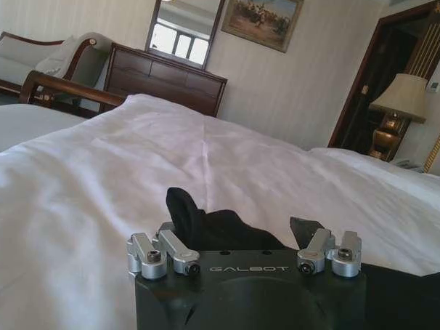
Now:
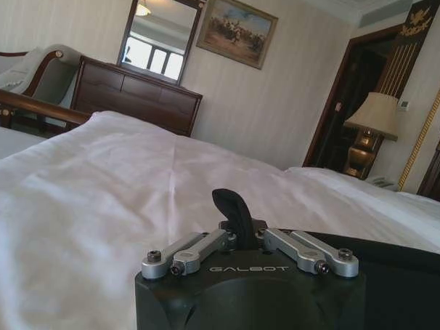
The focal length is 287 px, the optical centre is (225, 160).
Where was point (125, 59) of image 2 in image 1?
[152, 45]
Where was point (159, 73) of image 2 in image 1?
[184, 57]
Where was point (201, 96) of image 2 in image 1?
[226, 80]
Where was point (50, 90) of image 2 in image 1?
[84, 76]
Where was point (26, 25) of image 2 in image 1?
[61, 15]
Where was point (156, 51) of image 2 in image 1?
[181, 36]
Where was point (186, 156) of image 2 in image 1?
[215, 132]
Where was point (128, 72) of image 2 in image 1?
[155, 57]
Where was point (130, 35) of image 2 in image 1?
[157, 21]
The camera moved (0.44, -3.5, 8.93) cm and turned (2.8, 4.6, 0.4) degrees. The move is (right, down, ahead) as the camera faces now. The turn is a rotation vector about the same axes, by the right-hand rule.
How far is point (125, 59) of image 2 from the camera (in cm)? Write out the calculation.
Same point in image 1: (152, 45)
Lens distortion: small
With the camera's turn undone = (152, 45) rotated by (-2.8, -4.6, -0.4) degrees = (128, 59)
Shift in x = 128 − 125 = 3 px, too small to triangulate
Estimated depth ≈ 305.5 cm
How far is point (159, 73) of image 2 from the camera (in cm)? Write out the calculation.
Same point in image 1: (184, 57)
Lens distortion: small
With the camera's turn undone = (184, 57) rotated by (-2.8, -4.6, -0.4) degrees = (160, 72)
Shift in x = 160 − 159 = 1 px, too small to triangulate
Estimated depth ≈ 316.4 cm
